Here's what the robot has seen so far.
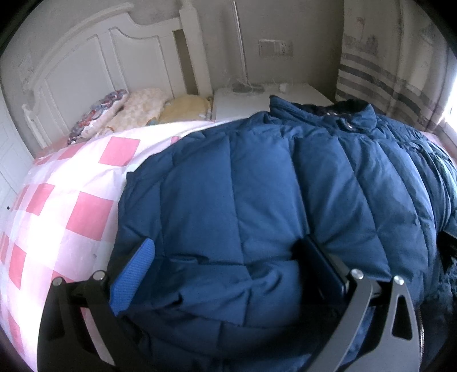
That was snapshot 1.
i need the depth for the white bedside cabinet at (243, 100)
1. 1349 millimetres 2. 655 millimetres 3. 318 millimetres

2. 655 millimetres

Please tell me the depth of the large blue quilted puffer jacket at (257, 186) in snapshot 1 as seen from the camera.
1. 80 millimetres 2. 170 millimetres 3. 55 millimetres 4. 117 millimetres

4. 117 millimetres

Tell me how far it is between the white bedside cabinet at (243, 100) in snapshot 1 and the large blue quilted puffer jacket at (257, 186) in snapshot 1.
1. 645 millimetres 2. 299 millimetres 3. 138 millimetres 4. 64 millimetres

1. 645 millimetres

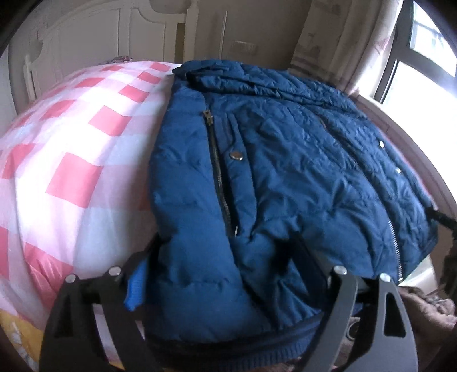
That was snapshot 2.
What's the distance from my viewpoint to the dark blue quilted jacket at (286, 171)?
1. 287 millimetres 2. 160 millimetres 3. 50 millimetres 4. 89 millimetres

2. 160 millimetres

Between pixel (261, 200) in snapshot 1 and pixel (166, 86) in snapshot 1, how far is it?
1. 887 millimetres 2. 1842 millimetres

1. 887 millimetres

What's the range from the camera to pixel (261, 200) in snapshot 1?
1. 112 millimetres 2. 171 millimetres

1. 112 millimetres

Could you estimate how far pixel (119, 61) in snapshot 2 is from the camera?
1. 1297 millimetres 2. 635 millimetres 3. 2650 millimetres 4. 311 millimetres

2. 635 millimetres

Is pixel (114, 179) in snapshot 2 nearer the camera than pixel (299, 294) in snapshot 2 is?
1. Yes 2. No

2. No

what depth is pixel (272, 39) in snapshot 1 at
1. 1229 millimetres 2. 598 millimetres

2. 598 millimetres

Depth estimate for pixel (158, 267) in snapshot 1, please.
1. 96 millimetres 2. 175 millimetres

1. 96 millimetres

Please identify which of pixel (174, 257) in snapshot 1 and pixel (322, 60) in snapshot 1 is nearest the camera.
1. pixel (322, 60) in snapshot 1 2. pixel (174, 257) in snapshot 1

2. pixel (174, 257) in snapshot 1

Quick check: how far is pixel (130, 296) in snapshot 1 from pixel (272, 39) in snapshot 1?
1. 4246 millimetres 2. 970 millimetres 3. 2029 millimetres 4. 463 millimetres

2. 970 millimetres

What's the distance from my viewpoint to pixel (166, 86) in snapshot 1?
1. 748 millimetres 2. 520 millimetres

1. 748 millimetres

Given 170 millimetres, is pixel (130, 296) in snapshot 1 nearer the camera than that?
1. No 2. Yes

2. Yes

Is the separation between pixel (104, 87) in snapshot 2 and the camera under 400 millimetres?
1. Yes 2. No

1. Yes

